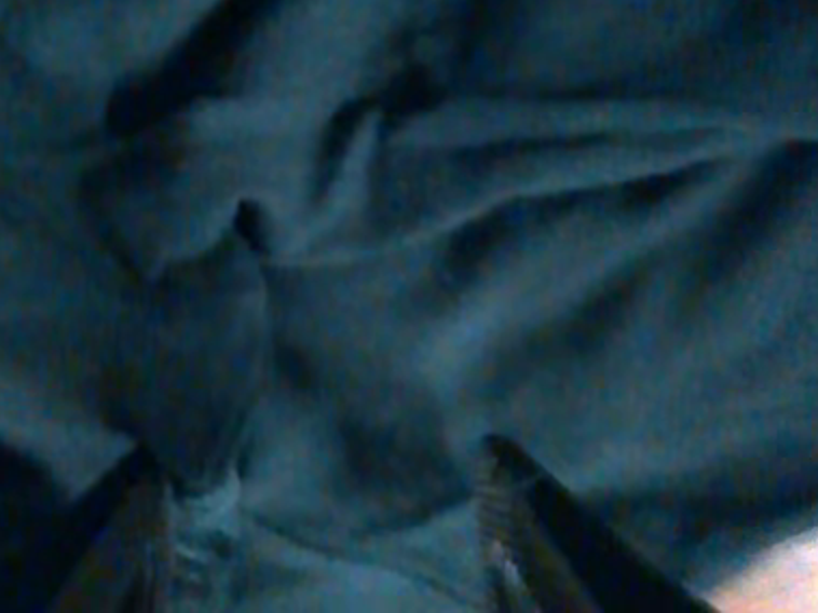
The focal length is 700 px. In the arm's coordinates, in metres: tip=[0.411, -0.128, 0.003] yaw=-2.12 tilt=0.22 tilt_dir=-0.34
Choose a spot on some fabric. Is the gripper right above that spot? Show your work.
Fabric: at (316, 158)
Going straight down, the gripper lands at: (325, 456)
Gap right in the image ≈ -0.001 m
Gap up in the image ≈ 0.043 m
Image right, in the arm's axes = (cos(yaw), sin(yaw)) = (cos(-2.12), sin(-2.12)) = (-0.522, -0.853)
Image up, in the arm's axes = (-sin(yaw), cos(yaw)) = (0.853, -0.522)
Move = gap right · image right + gap up · image up = -0.001 · (-0.522, -0.853) + 0.043 · (0.853, -0.522) = (0.037, -0.022) m
Goal = tip + move = (0.411, -0.128) + (0.037, -0.022) = (0.448, -0.150) m
Distance to move = √(0.037² + (-0.022)²) = 0.043 m
Lined up (within 0.02 m)? 0.043 ≥ 0.02, so no
